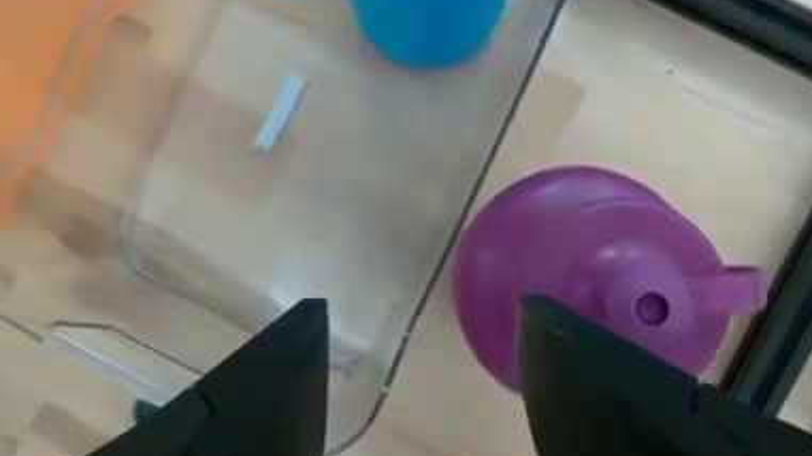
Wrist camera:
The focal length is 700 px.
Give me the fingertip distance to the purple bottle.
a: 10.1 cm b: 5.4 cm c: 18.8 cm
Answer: b
